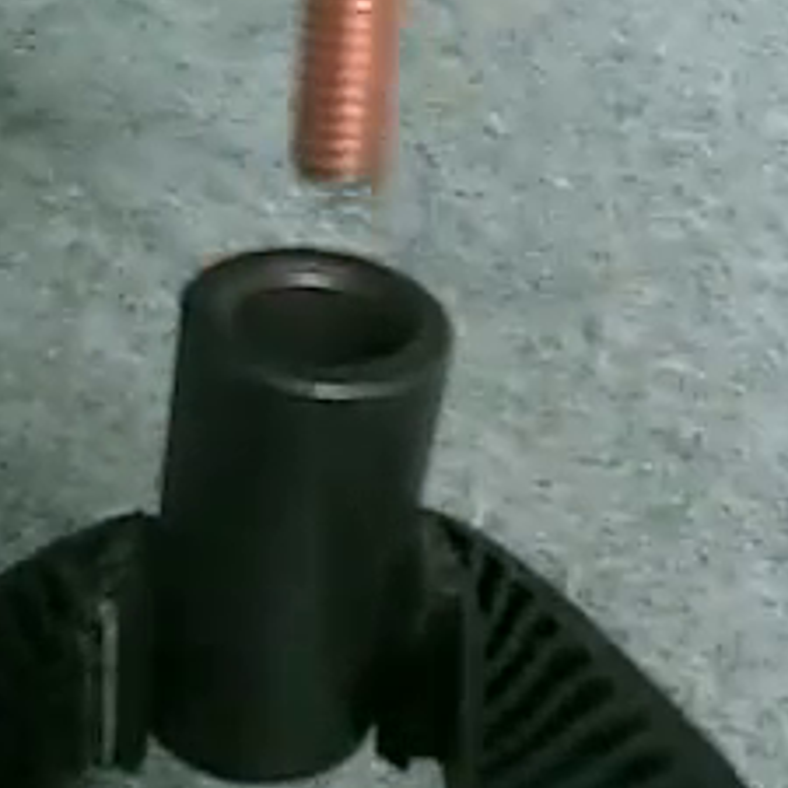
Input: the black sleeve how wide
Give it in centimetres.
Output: 2
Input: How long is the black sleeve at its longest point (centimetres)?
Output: 4
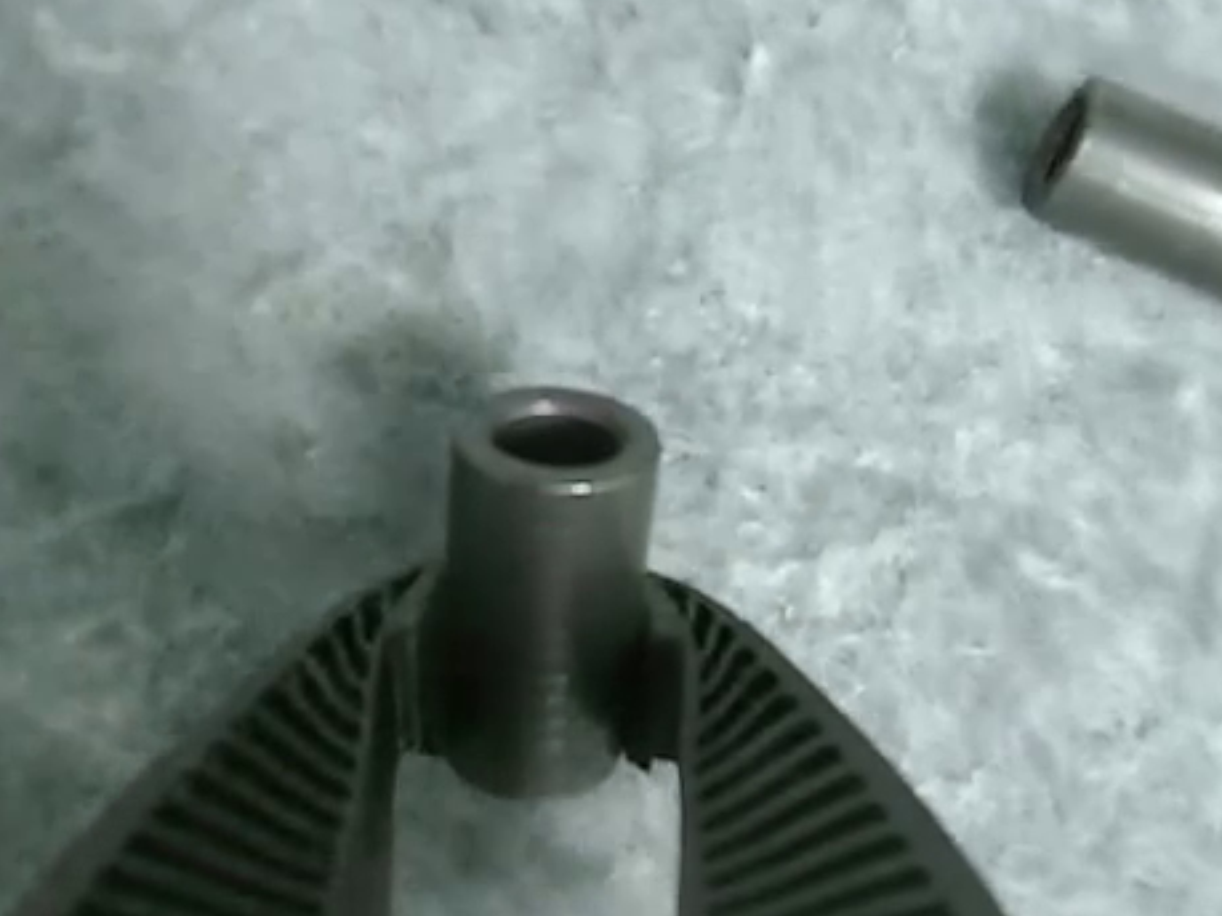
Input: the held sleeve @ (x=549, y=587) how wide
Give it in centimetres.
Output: 2
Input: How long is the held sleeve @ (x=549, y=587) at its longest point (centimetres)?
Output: 4
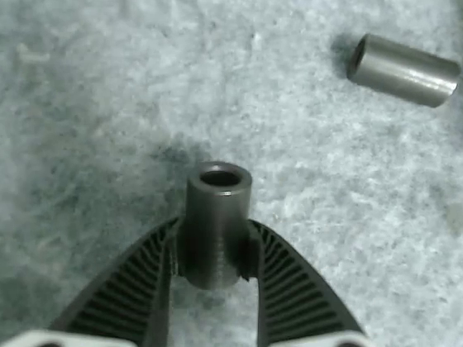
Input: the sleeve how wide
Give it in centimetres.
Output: 2
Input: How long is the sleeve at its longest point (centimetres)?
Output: 4
